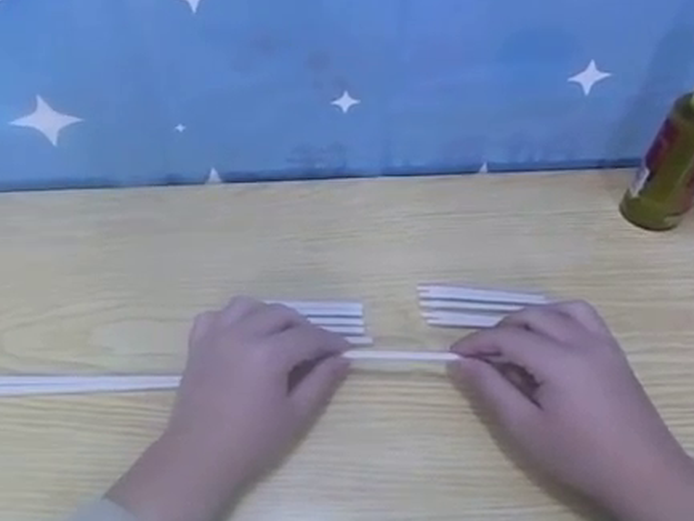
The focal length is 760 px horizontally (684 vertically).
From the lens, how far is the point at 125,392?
1.793 feet

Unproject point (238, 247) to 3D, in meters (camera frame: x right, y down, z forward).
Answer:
(-0.091, -0.011, 0.630)

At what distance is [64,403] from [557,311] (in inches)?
13.60

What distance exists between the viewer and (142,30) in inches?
21.11

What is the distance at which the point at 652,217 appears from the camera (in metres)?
0.656

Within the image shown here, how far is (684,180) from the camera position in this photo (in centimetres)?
62.6

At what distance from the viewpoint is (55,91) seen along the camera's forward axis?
575 millimetres

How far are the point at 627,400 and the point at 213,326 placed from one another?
0.251 meters

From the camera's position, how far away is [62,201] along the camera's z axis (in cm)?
65.6

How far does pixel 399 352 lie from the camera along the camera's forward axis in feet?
1.878

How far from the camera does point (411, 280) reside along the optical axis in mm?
620

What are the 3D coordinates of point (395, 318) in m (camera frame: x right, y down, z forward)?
(0.033, 0.047, 0.600)

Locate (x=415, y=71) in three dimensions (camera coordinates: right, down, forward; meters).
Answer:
(0.053, -0.166, 0.608)

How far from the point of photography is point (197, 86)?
1.927ft
